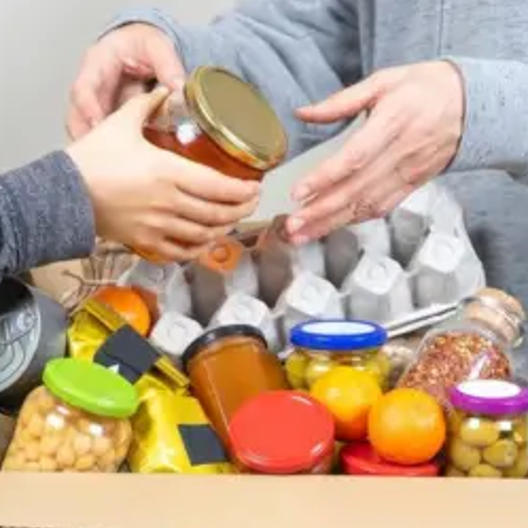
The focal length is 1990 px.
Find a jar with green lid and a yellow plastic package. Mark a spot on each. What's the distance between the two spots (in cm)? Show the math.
Jar with green lid: pixel (75, 420), depth ≈ 125.9 cm
Yellow plastic package: pixel (157, 395), depth ≈ 133.0 cm
Gap across the image ≈ 5.0 cm
Depth gap = 133.0 - 125.9 = 7.1 cm
Straight-line distance = √(gap across the image² + depth gap²) = √(5.0² + 7.1²) = 8.7 cm
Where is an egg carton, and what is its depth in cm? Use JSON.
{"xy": [323, 276], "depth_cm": 151.2}
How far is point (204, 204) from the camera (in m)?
1.332
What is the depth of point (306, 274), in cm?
146.5
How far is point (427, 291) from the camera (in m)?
1.457
